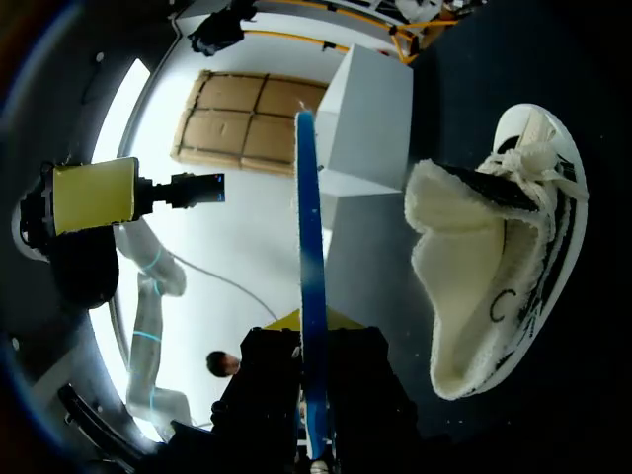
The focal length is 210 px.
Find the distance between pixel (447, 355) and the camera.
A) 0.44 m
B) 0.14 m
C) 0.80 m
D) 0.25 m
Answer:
B)
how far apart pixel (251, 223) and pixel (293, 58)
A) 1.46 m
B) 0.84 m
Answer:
A)
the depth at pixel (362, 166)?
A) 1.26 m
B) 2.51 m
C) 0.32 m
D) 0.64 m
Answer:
C)
